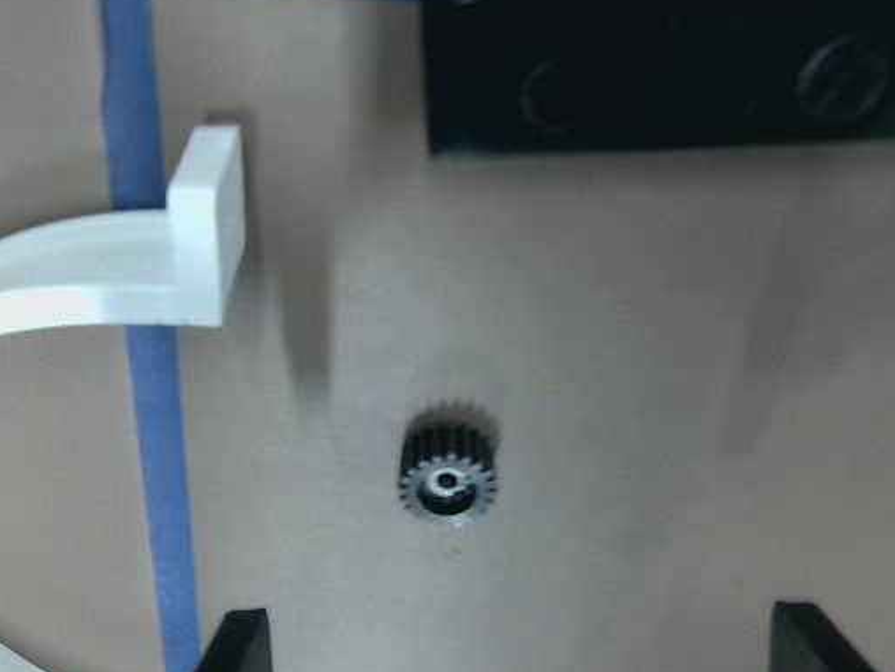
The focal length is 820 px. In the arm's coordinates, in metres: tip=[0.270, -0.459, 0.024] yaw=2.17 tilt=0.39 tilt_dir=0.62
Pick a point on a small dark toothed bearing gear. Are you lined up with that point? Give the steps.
Small dark toothed bearing gear: at (450, 485)
Where the gripper would land: (503, 504)
Gap right in the image ≈ -0.013 m
Gap up in the image ≈ 0.013 m
Image right, in the arm's axes = (cos(yaw), sin(yaw)) = (cos(2.17), sin(2.17)) = (-0.564, 0.826)
Image up, in the arm's axes = (-sin(yaw), cos(yaw)) = (-0.826, -0.564)
Move = gap right × image right + gap up × image up = -0.013 × (-0.564, 0.826) + 0.013 × (-0.826, -0.564) = (-0.003, -0.018) m
Goal = tip + move = (0.270, -0.459) + (-0.003, -0.018) = (0.267, -0.477) m
Distance to move = √((-0.003)² + (-0.018)²) = 0.018 m
Lined up (within 0.02 m)? 0.018 < 0.02, so yes
